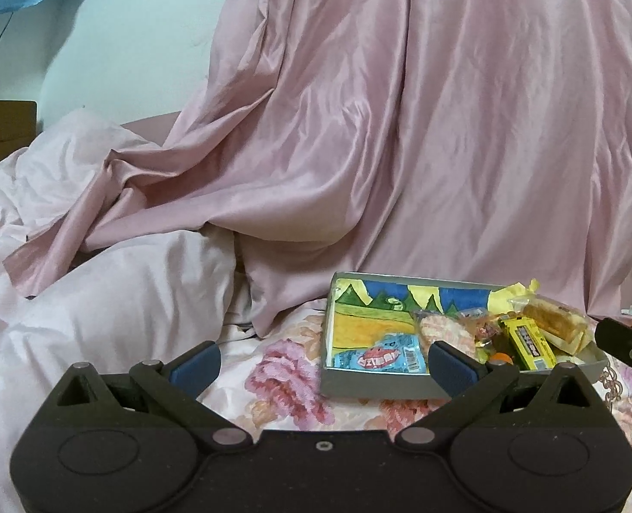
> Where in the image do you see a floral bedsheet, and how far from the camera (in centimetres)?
x=277, y=383, 32.3 cm
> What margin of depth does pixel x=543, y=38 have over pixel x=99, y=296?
19.3 cm.
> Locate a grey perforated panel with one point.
I can't answer that: there isn't a grey perforated panel in the photo.
